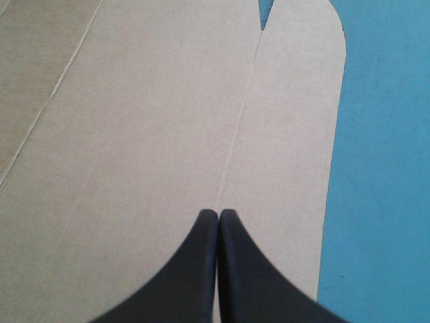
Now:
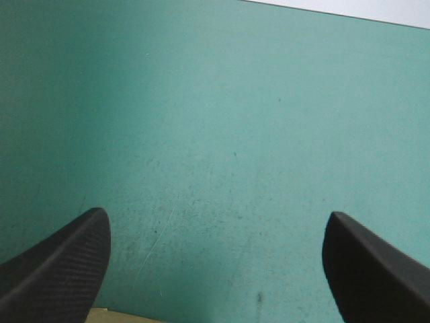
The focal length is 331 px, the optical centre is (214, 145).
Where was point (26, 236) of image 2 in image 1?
out of view
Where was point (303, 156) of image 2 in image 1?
out of view
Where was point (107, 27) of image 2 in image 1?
out of view
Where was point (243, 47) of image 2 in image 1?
out of view
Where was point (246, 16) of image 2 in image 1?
out of view
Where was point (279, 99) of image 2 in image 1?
out of view
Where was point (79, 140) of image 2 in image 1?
out of view
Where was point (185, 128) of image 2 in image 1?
out of view
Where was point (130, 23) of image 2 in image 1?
out of view
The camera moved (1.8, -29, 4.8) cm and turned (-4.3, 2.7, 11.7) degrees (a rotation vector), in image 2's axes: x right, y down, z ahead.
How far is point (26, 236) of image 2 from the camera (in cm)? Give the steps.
In image 1: out of view, so can't triangulate
Depth by eye ~ 32.7 cm
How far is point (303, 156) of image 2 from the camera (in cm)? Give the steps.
In image 1: out of view, so can't triangulate
Depth by eye ~ 37.5 cm
